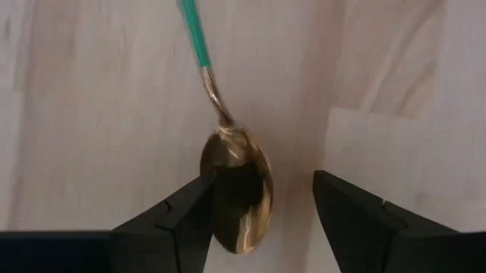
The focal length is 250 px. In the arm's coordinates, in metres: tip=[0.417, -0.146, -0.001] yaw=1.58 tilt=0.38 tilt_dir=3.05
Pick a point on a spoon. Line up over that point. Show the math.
Spoon: pixel (233, 165)
Spot straight below the gripper: (267, 181)
Offset right in the picture ~ -0.015 m
Offset up in the picture ~ 0.008 m
Picture right, in the arm's axes = (cos(yaw), sin(yaw)) = (cos(1.58), sin(1.58)) = (-0.009, 1.000)
Picture up, in the arm's axes = (-sin(yaw), cos(yaw)) = (-1.000, -0.009)
Move = offset right * picture right + offset up * picture up = -0.015 * (-0.009, 1.000) + 0.008 * (-1.000, -0.009) = (-0.008, -0.015) m
Target = tip + move = (0.417, -0.146) + (-0.008, -0.015) = (0.409, -0.161) m
Distance to move = sqrt((-0.008)**2 + (-0.015)**2) = 0.017 m
Lined up before moving (within 0.02 m)? 0.017 < 0.02, so yes
